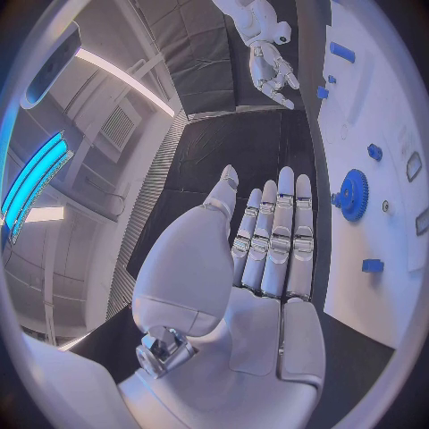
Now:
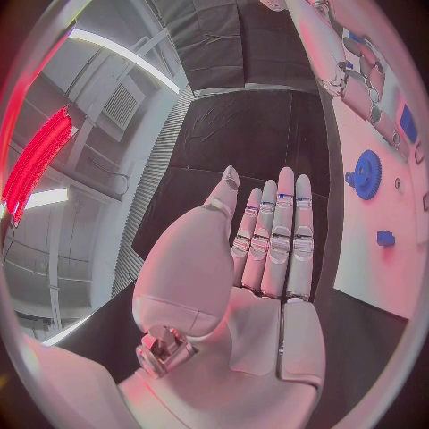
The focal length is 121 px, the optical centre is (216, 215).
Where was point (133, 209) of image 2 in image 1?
[128, 231]
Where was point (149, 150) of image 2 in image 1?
[145, 172]
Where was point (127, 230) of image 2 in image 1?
[122, 251]
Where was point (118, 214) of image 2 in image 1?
[114, 234]
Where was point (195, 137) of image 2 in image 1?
[189, 160]
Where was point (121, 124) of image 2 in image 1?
[118, 145]
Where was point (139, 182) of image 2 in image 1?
[135, 204]
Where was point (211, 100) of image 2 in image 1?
[204, 124]
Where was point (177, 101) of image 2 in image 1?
[172, 124]
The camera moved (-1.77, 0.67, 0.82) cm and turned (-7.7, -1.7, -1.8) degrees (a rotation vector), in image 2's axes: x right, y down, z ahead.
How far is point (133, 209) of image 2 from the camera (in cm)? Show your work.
Match in image 1: (128, 231)
Lens distortion: too large to triangulate
Estimated depth ~ 134.6 cm
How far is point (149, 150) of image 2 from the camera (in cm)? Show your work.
Match in image 1: (145, 172)
Lens distortion: too large to triangulate
Estimated depth ~ 148.3 cm
